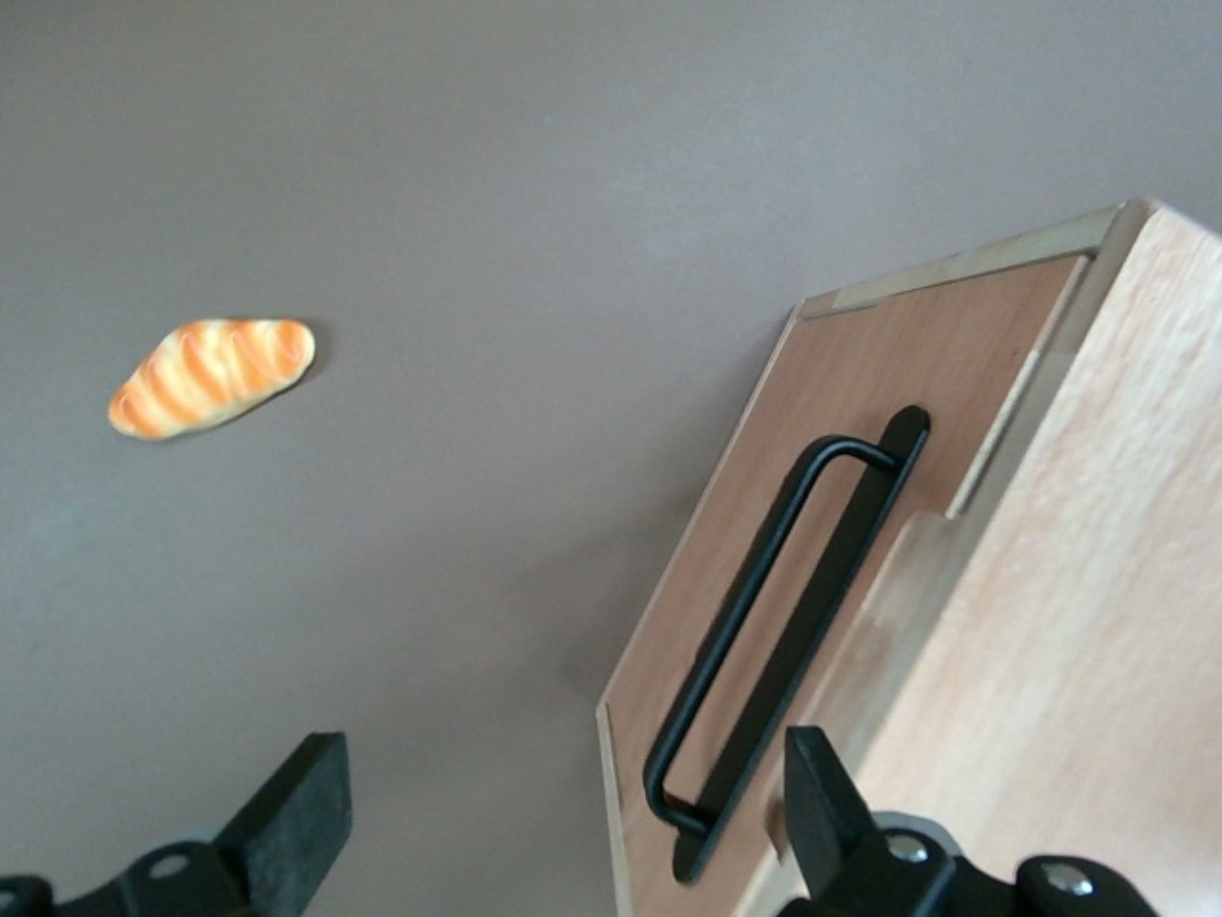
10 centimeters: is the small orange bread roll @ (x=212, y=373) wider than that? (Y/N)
N
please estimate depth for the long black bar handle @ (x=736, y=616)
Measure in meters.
Estimated at 0.271 meters.
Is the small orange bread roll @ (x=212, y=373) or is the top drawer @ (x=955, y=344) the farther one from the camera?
It's the small orange bread roll.
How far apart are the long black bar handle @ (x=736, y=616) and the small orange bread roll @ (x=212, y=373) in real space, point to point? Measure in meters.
Straight line: 0.375 meters.
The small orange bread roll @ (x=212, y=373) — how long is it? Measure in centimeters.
Probably 13.7 centimeters.
